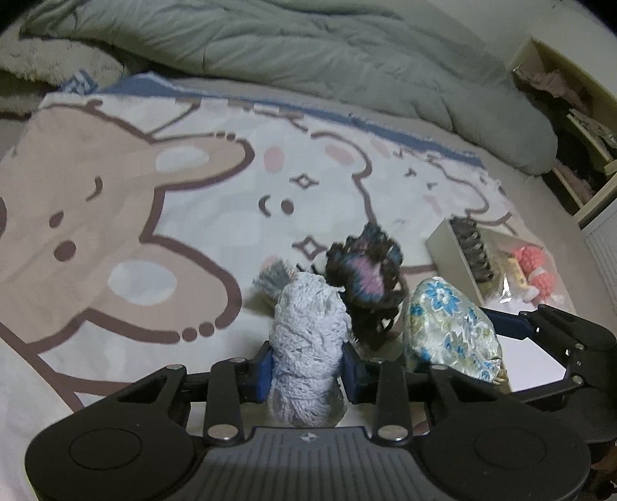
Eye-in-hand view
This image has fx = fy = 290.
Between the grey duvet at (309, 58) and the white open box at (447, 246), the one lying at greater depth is the grey duvet.
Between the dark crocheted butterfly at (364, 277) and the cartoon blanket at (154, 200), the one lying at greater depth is the cartoon blanket.
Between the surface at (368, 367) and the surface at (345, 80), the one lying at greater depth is the surface at (345, 80).
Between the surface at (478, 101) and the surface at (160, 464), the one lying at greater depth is the surface at (478, 101).
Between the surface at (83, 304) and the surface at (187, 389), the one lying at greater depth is the surface at (83, 304).
